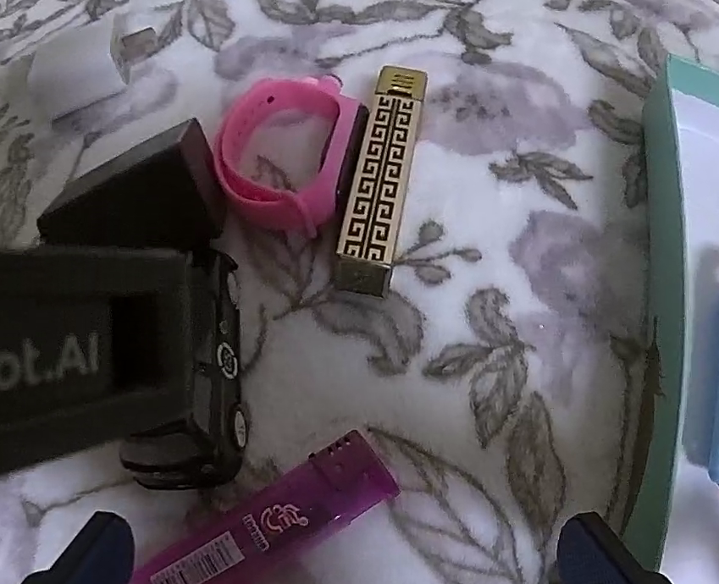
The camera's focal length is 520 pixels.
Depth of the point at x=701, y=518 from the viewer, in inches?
approximately 4.5 in
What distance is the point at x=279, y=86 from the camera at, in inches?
approximately 7.0 in
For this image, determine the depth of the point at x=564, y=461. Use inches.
approximately 5.1 in
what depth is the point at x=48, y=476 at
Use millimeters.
approximately 134 mm
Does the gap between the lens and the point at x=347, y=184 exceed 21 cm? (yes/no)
no
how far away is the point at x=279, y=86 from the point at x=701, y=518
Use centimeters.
approximately 19.6 cm
